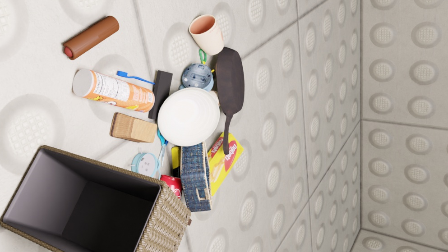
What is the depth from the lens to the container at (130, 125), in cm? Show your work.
Edge pixels: (111, 123), (156, 135)
Physical size across the view ≈ 11.7 cm
Apparent size = √((156 − 111)² + (135 − 123)²) = 47 px
Focal length ≈ 410 px
Distance from the camera = focal length × physical size ÷ apparent size = 410 × 11.7 ÷ 47 = 102.1 cm
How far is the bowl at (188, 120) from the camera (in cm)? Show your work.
Edge pixels: (157, 118), (220, 118)
Physical size across the view ≈ 17.6 cm
Apparent size = 220 − 157 = 63 px
Distance from the camera = focal length × physical size ÷ apparent size = 410 × 17.6 ÷ 63 = 114.5 cm
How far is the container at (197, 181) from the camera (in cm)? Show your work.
Edge pixels: (192, 145), (197, 211)
Physical size across the view ≈ 19.0 cm
Apparent size = √((197 − 192)² + (211 − 145)²) = 66 px
Distance from the camera = focal length × physical size ÷ apparent size = 410 × 19.0 ÷ 66 = 118.0 cm
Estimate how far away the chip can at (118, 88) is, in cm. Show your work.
Edge pixels: (73, 79), (154, 102)
Physical size across the view ≈ 19.9 cm
Apparent size = √((154 − 73)² + (102 − 79)²) = 84 px
Distance from the camera = focal length × physical size ÷ apparent size = 410 × 19.9 ÷ 84 = 97.1 cm
